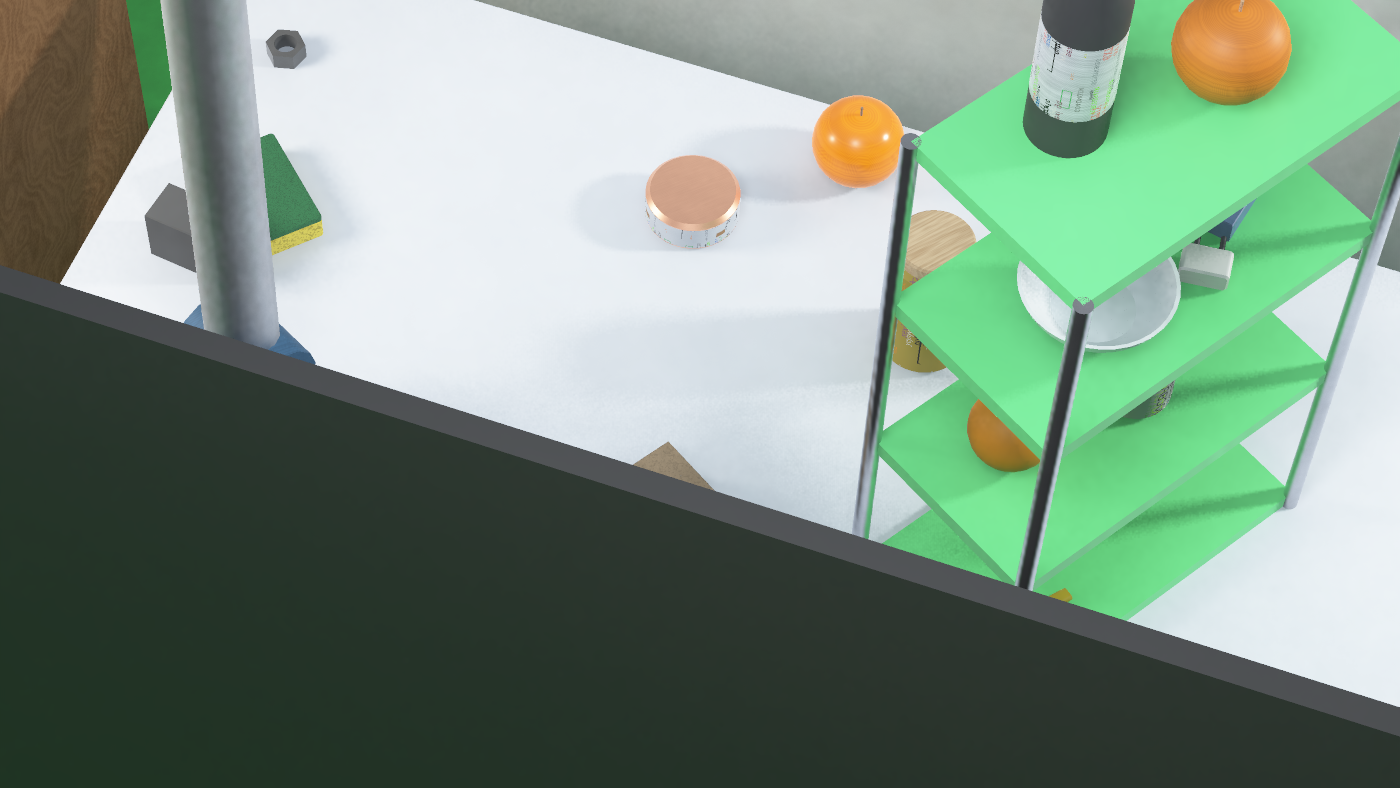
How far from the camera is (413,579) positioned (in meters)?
2.311

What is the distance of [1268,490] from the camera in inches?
111.06

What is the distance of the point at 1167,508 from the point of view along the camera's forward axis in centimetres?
280.8

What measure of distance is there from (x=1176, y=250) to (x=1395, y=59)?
23.4 cm

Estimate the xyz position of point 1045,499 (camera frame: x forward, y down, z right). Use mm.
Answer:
(2418, 77, 252)

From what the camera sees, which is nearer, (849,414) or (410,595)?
(410,595)

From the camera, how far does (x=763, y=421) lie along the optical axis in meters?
2.864

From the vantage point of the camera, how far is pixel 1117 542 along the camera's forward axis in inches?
109.76

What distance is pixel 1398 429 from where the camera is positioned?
287.7 centimetres

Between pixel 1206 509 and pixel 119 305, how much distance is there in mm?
1034

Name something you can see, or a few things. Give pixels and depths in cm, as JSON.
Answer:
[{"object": "charger", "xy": [1206, 265], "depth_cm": 246.1}, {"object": "can", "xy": [692, 201], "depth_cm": 295.1}]

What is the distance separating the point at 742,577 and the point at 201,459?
0.397 metres

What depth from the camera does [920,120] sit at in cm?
339.8

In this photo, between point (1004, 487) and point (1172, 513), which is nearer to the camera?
point (1004, 487)

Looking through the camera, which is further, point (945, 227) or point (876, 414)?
point (945, 227)

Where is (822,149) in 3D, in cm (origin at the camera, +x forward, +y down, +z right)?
(296.5, -21.9, 10.9)

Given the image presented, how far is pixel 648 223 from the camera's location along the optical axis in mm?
2973

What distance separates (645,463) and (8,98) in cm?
77.0
